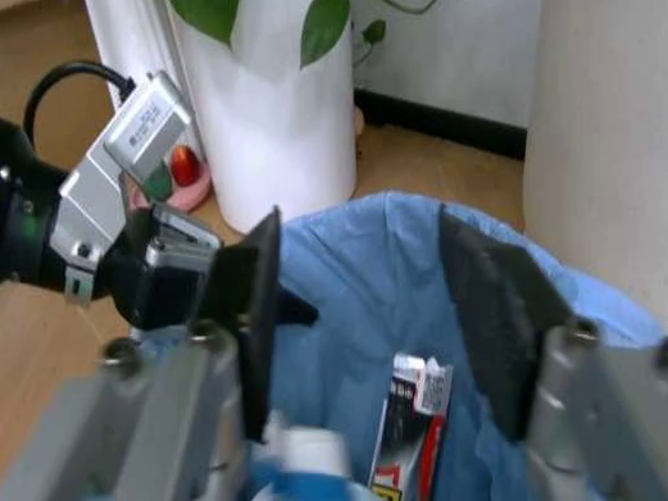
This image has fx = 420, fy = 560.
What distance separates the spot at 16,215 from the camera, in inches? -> ~7.6 in
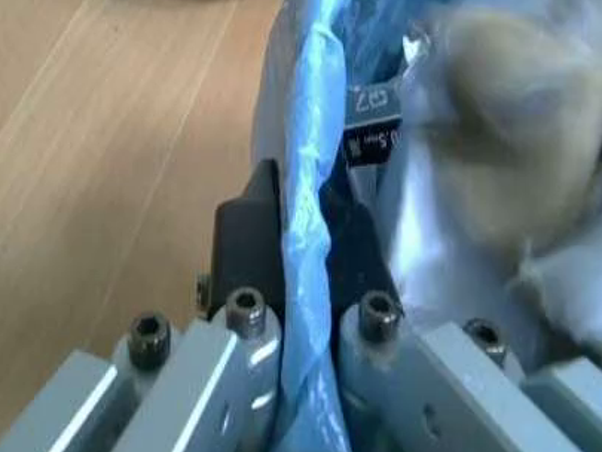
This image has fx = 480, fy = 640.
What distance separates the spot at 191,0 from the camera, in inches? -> ~20.8 in
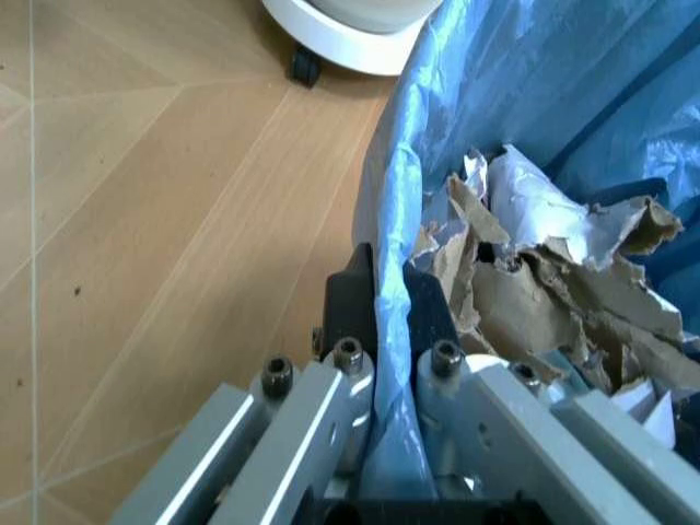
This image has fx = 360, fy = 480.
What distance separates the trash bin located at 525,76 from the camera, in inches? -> ~7.5 in
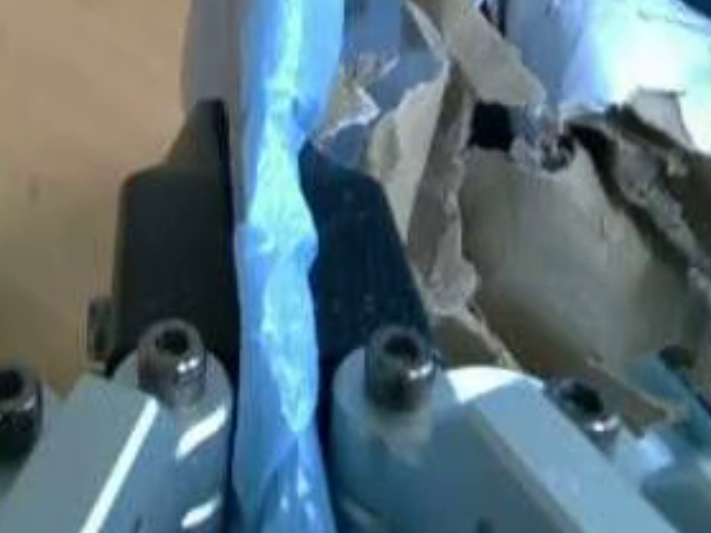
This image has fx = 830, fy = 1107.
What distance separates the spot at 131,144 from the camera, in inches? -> ~17.9 in
